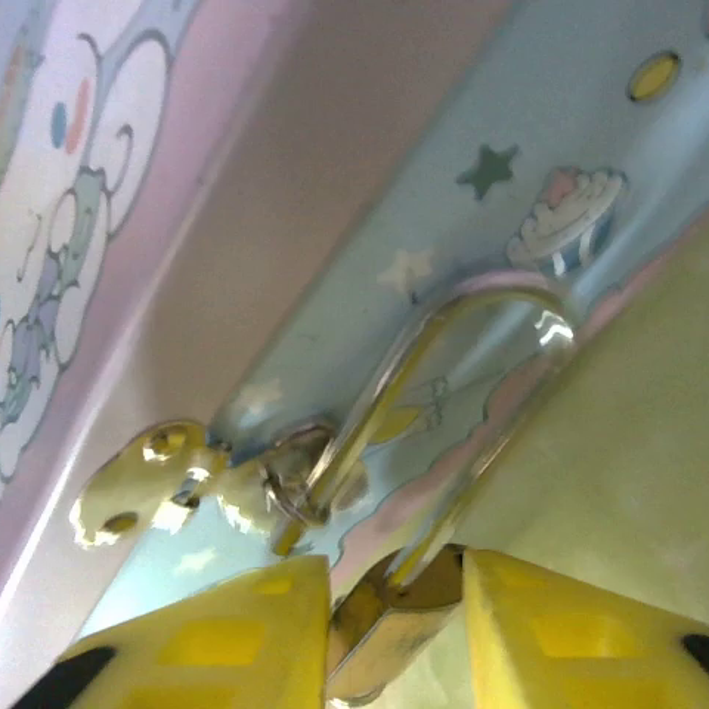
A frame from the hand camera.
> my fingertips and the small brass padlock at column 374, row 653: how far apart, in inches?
0.7
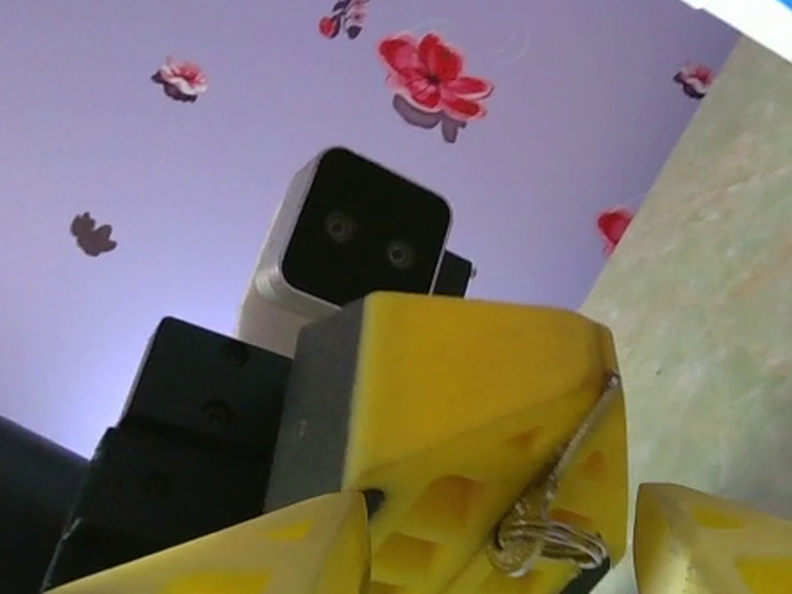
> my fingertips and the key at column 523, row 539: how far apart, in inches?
0.4
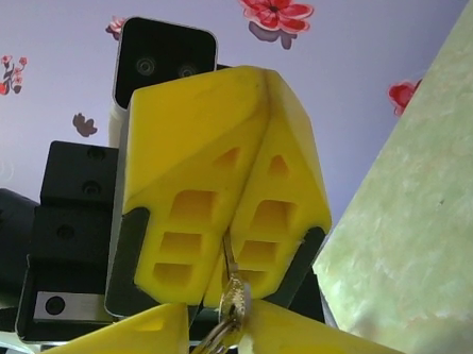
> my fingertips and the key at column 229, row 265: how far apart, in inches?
0.5
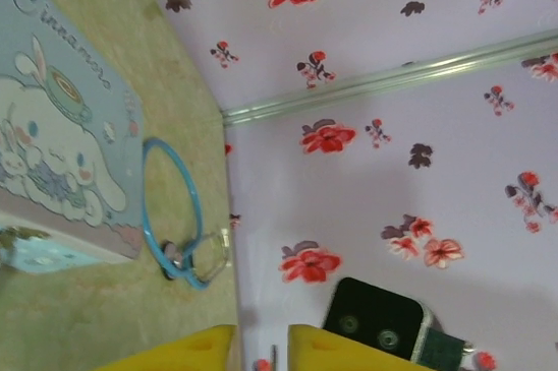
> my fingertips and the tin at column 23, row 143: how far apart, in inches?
5.7
